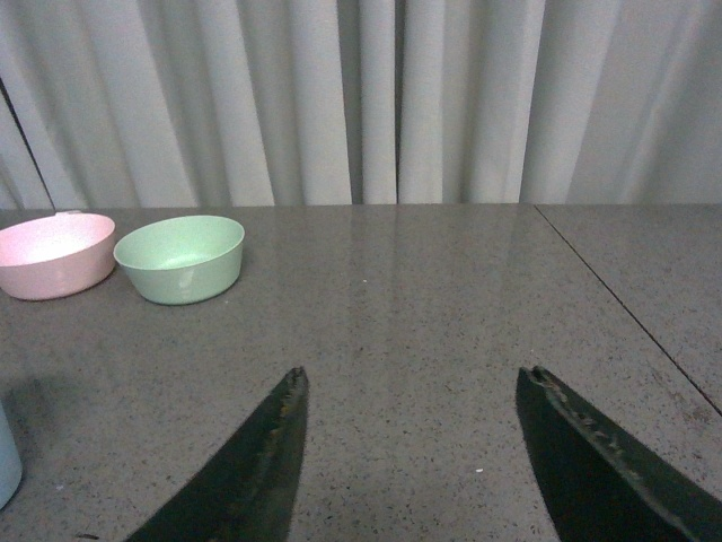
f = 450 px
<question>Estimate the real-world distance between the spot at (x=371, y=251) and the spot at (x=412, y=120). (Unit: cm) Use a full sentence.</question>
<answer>The distance of the spot at (x=371, y=251) from the spot at (x=412, y=120) is about 19.6 centimetres.</answer>
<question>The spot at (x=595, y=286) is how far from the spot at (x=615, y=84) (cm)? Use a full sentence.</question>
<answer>A string stretched from the spot at (x=615, y=84) to the spot at (x=595, y=286) would measure 30.9 centimetres.</answer>
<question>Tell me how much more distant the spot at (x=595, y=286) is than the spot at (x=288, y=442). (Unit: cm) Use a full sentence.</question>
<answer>Taking the spot at (x=288, y=442) as the reference, the spot at (x=595, y=286) is farther away by 35.2 centimetres.</answer>
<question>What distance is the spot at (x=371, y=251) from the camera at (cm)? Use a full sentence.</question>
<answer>The distance from the camera to the spot at (x=371, y=251) is 50.4 centimetres.</answer>
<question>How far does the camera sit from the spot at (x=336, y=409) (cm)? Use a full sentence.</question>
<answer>The depth of the spot at (x=336, y=409) is 30.0 centimetres.</answer>
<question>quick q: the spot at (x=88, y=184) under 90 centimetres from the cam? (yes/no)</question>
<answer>yes</answer>
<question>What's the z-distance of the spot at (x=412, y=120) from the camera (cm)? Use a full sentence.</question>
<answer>Seen from the camera, the spot at (x=412, y=120) lies at a depth of 57.8 centimetres.</answer>
